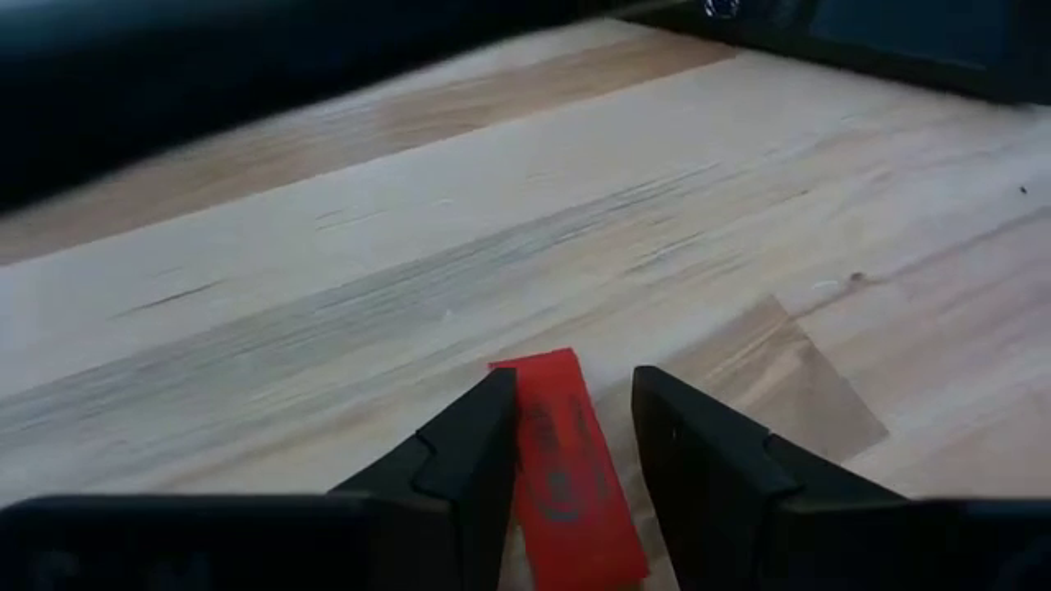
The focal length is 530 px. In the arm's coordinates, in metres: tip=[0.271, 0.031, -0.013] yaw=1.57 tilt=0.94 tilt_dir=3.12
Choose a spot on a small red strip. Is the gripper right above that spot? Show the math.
Small red strip: at (570, 506)
Where the gripper would land: (576, 400)
Error right in the picture ≈ -0.002 m
Error up in the picture ≈ -0.021 m
Picture right, in the arm's axes = (cos(yaw), sin(yaw)) = (cos(1.57), sin(1.57)) = (0.001, 1.000)
Picture up, in the arm's axes = (-sin(yaw), cos(yaw)) = (-1.000, 0.001)
Move = error right * picture right + error up * picture up = -0.002 * (0.001, 1.000) + (-0.021) * (-1.000, 0.001) = (0.021, -0.002) m
New position = tip + move = (0.271, 0.031) + (0.021, -0.002) = (0.292, 0.029) m
Length of the move = sqrt(0.021^2 + (-0.002)^2) = 0.021 m
Lined up (within 0.02 m)? 0.021 >= 0.02, so no
